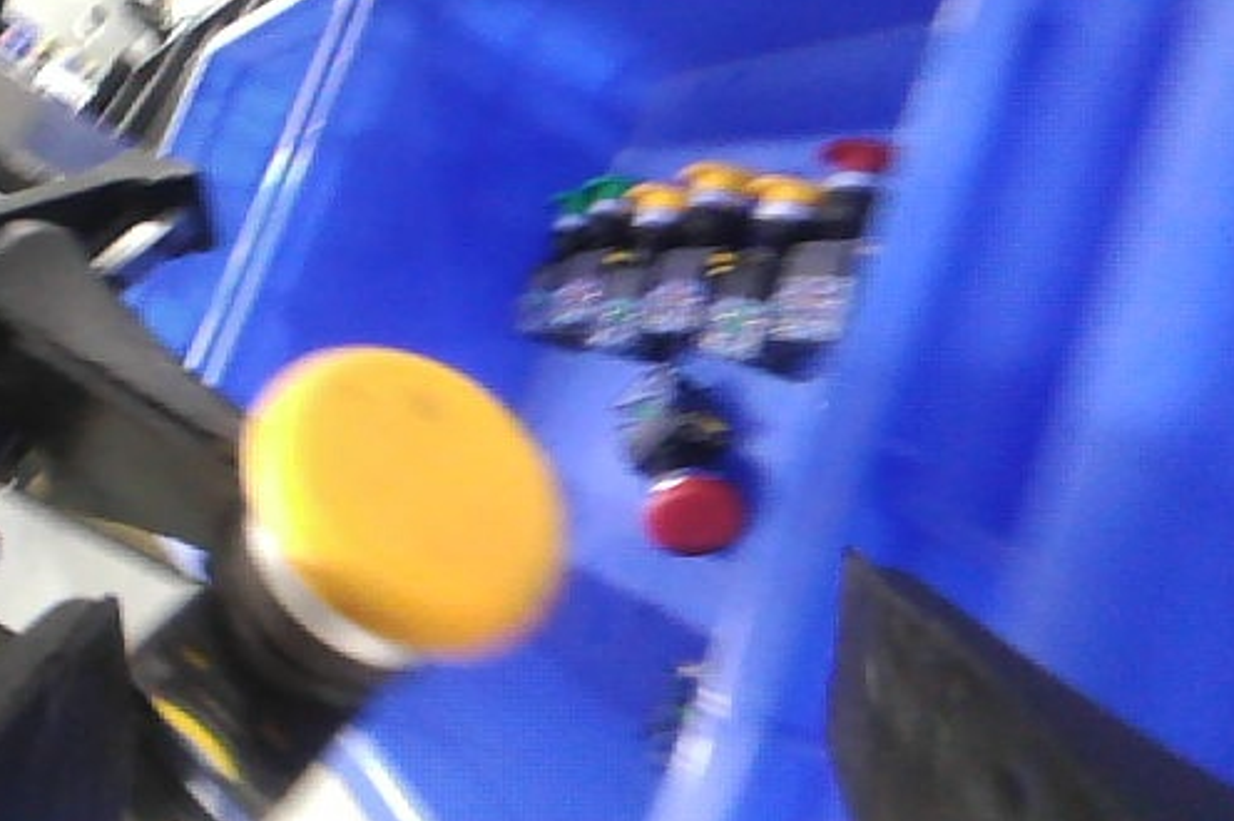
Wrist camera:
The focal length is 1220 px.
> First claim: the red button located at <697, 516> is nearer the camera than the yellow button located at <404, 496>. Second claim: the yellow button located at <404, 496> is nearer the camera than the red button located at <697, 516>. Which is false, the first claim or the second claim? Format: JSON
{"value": "the first claim"}
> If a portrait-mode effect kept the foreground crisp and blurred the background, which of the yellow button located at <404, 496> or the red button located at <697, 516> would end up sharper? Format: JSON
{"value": "the yellow button"}
